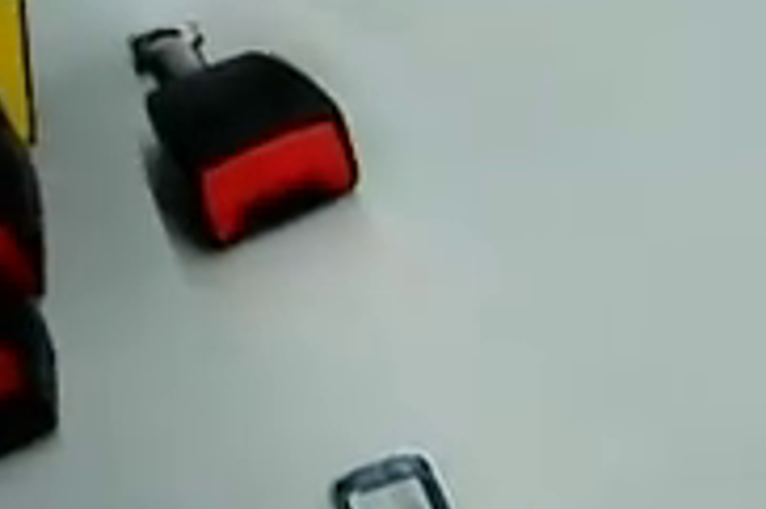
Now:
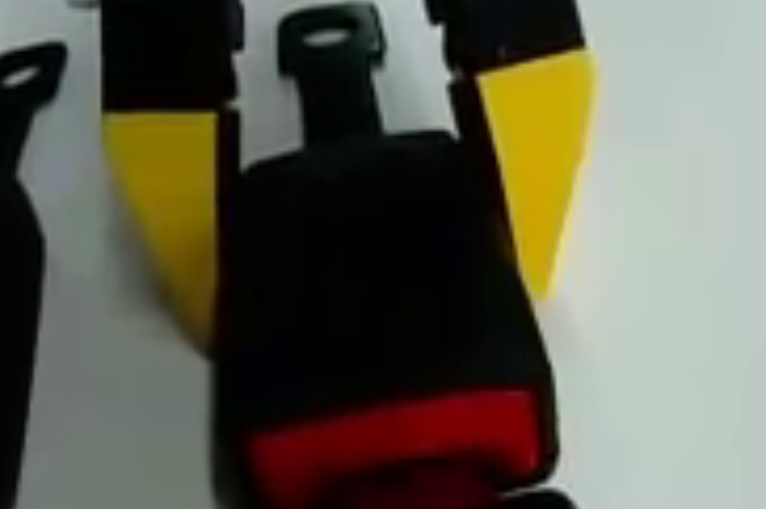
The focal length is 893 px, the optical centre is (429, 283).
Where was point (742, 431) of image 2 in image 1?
[472, 160]
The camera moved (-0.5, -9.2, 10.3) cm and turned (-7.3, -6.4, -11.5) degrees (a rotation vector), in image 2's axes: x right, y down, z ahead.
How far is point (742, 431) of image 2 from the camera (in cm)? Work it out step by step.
Match in image 1: (472, 160)
Lens distortion: too large to triangulate
Estimated depth: about 15.7 cm
